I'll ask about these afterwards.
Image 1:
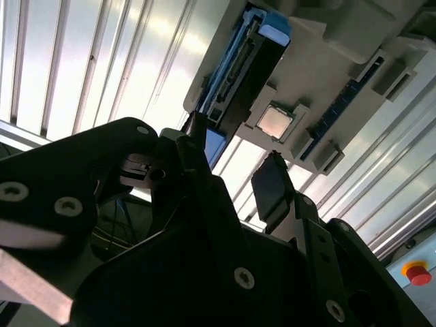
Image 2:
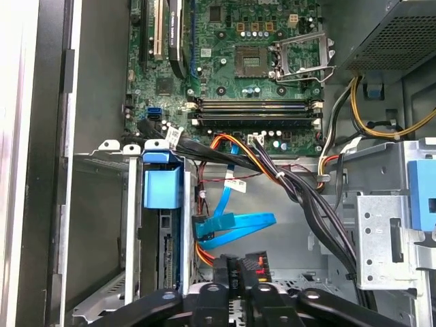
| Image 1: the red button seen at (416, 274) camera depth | 38.9 centimetres |
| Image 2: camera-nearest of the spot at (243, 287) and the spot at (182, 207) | The spot at (243, 287) |
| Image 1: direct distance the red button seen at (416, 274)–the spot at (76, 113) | 52.6 centimetres |
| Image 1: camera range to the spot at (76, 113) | 34.8 centimetres |
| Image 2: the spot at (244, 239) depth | 33.5 centimetres |
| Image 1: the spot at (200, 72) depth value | 30.7 centimetres |
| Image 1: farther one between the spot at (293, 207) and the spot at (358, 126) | The spot at (358, 126) |
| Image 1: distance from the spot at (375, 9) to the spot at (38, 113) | 38.0 centimetres |
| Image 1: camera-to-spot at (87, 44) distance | 30.2 centimetres |
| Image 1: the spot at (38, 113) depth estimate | 35.0 centimetres |
